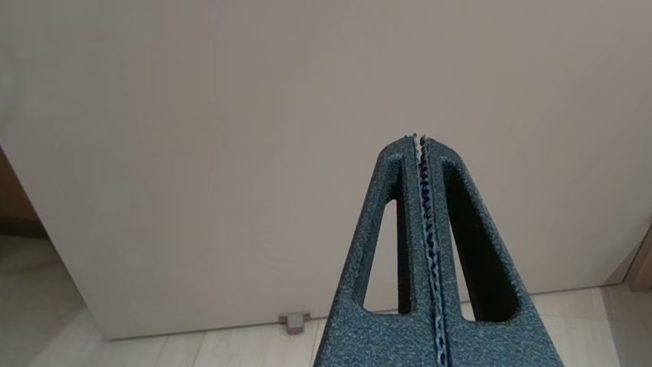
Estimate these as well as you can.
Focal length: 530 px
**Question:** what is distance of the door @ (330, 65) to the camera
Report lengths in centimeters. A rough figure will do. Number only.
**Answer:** 58

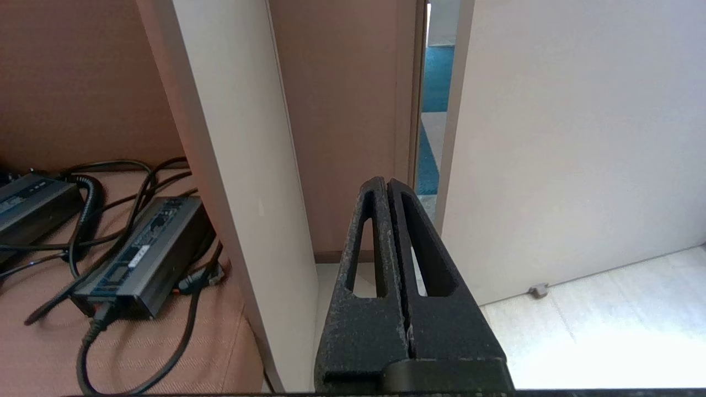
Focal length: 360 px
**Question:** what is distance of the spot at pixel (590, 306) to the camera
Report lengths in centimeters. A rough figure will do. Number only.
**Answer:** 93

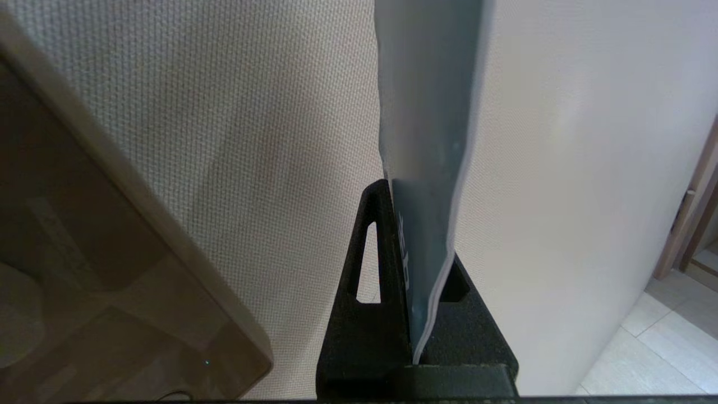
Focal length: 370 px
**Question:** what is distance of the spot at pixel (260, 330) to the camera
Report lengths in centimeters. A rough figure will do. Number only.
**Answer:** 16

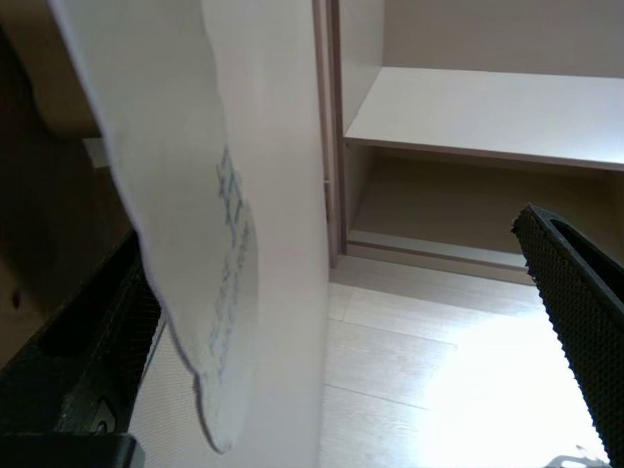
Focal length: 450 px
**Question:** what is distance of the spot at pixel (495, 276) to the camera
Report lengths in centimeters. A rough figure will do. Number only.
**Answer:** 125

